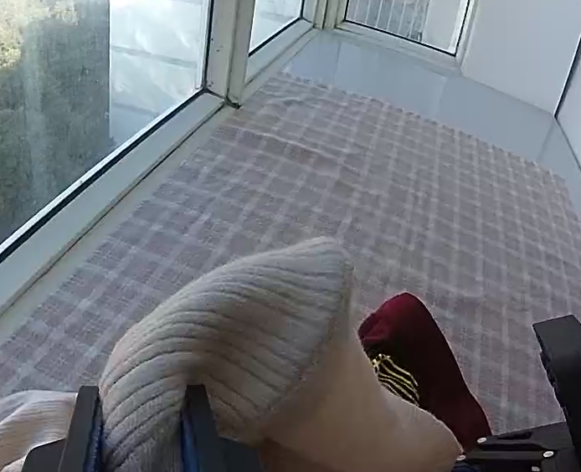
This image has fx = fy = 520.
1. Quick one: the cream ribbed sweater located at (x=236, y=336) or the spot at (x=498, y=423), which is farther out from the camera? Reply in plain English.
Of the spot at (x=498, y=423) and the cream ribbed sweater located at (x=236, y=336), the camera is farther from the spot at (x=498, y=423).
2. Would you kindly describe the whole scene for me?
A checked cloth is spread over a pale surface beside white-framed windows. In the foreground lies a bunched-up cream ribbed garment, with a dark red fabric item with a yellow and black pattern next to it. Dark gripper parts show along the bottom edge of the photo.
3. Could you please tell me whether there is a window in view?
Yes, there are windows with white frames in view.
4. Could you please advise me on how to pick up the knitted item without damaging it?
Grip a thick fold of the fabric gently and lift it slowly so the knit doesn't snag or stretch.
5. In terms of distance to the camera, which is greater: the spot at (x=246, y=423) or the spot at (x=465, y=93)? Reply in plain English.
Between the spot at (x=246, y=423) and the spot at (x=465, y=93), the greater distance from the camera belongs to the spot at (x=465, y=93).
